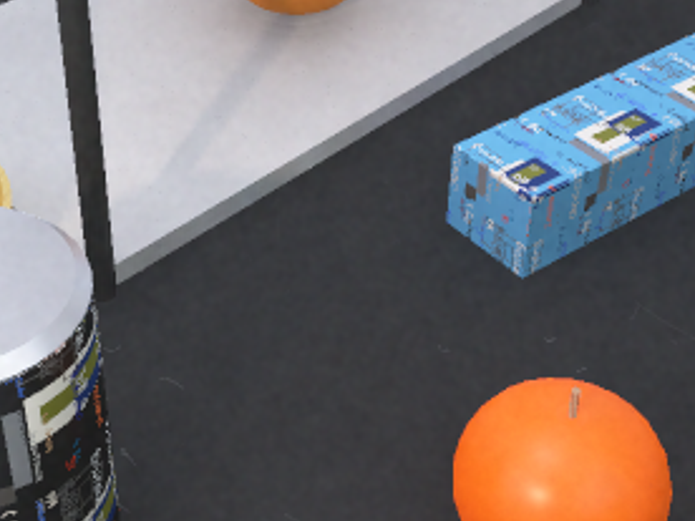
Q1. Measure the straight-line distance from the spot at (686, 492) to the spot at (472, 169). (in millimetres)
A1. 142

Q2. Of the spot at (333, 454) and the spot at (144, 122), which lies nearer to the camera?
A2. spot at (333, 454)

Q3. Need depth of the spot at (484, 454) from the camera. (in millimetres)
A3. 405

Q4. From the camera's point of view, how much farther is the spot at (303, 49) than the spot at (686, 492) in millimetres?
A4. 179

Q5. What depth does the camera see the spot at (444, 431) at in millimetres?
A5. 474

